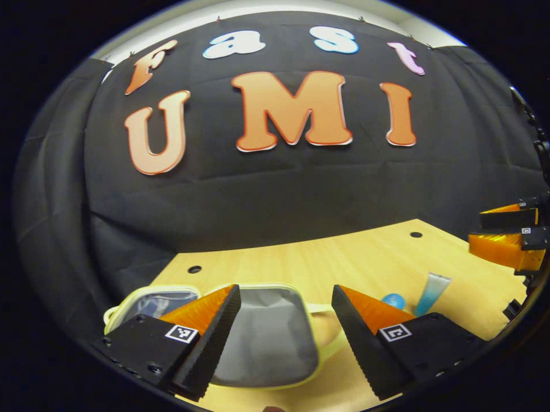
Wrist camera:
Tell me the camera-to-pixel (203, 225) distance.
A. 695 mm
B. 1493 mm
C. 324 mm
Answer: A
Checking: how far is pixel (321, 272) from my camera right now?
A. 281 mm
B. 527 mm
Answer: B
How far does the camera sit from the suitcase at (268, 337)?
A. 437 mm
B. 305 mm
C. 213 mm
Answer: B
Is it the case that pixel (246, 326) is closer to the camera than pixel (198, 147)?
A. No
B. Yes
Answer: B
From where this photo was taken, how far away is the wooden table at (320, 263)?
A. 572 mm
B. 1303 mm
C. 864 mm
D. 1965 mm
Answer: A
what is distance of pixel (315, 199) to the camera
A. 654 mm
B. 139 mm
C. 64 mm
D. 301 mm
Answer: A
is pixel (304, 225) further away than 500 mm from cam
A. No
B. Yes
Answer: B
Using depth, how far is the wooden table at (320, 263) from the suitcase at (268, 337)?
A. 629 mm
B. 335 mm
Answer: B
